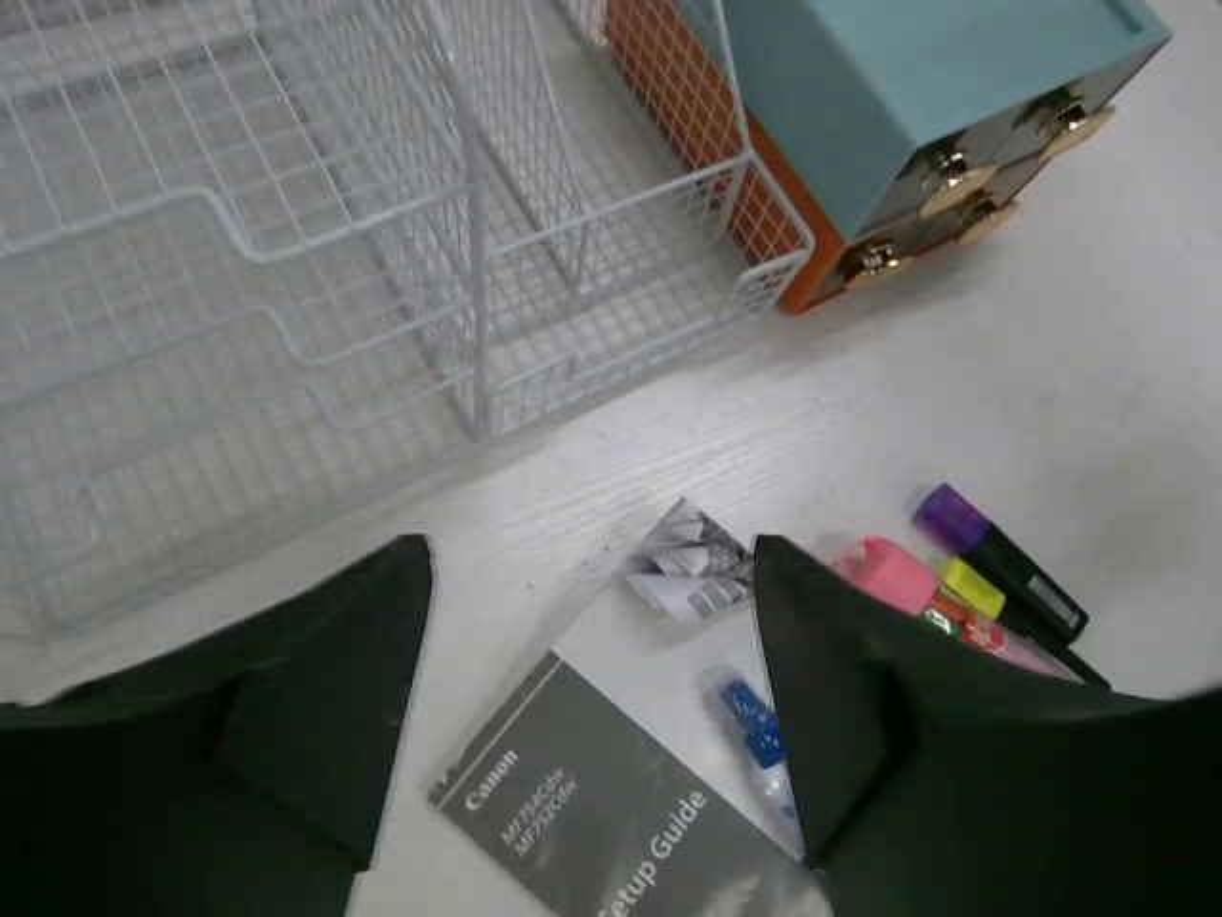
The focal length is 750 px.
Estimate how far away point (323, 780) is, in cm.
9.3
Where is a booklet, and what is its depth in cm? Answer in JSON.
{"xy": [617, 784], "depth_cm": 34.2}
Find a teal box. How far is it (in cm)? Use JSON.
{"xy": [884, 100], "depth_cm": 31.0}
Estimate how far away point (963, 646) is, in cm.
8.9
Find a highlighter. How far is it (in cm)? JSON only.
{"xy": [948, 516], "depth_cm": 40.2}
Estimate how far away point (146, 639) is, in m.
0.34
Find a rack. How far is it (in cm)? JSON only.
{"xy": [325, 243], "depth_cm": 19.2}
